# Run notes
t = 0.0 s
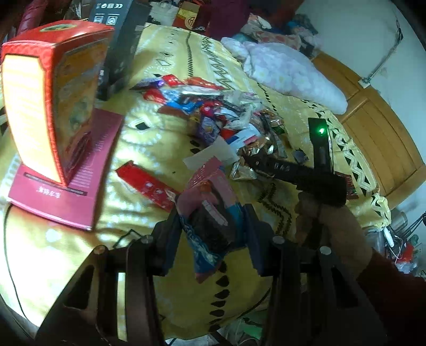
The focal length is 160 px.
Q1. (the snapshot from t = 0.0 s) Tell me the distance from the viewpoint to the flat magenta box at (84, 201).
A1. Roughly 5.2 in.

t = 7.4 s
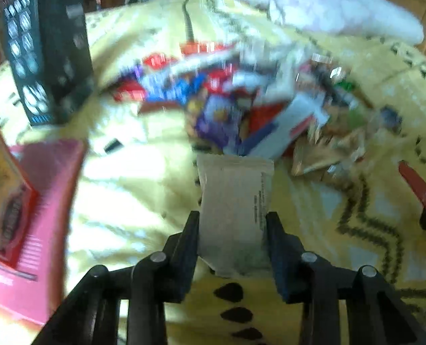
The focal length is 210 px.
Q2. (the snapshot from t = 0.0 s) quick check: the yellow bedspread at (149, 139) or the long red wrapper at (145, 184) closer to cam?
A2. That's the long red wrapper.

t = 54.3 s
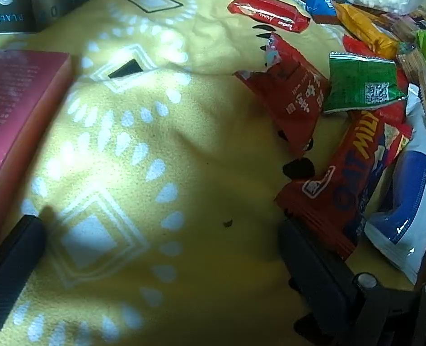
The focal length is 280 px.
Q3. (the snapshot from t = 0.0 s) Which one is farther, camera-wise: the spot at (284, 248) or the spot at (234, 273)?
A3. The spot at (234, 273) lies farther out.

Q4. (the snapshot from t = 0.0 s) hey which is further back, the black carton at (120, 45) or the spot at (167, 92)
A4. The spot at (167, 92) sits farther back.

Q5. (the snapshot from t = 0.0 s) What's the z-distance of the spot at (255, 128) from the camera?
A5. Roughly 12.4 in.

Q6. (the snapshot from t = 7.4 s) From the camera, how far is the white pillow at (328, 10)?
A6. 18.7 in, roughly.

